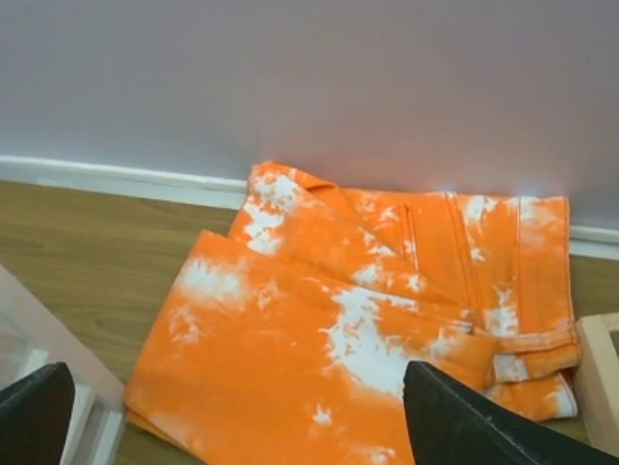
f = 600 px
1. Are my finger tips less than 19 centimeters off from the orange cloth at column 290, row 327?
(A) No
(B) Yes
(A)
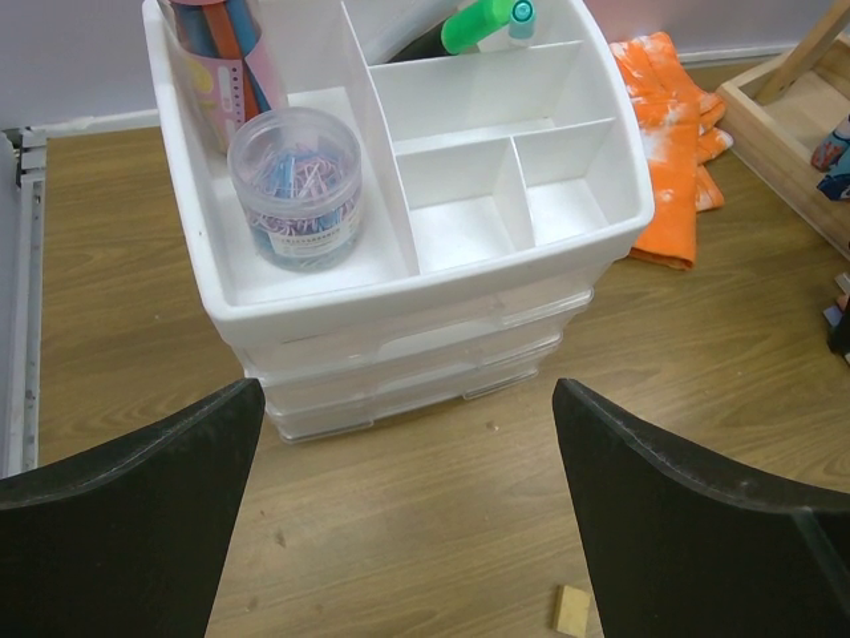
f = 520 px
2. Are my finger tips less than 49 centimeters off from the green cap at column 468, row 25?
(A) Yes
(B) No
(A)
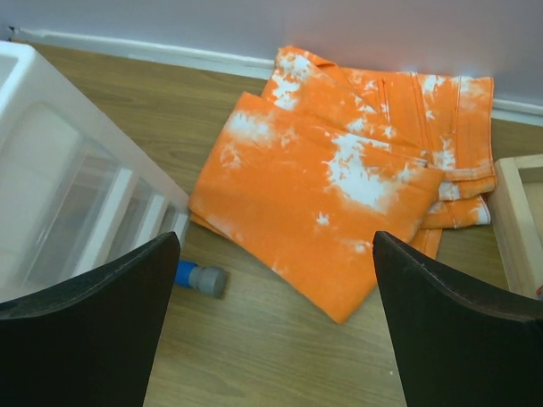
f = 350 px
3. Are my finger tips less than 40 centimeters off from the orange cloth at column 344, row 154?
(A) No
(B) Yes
(B)
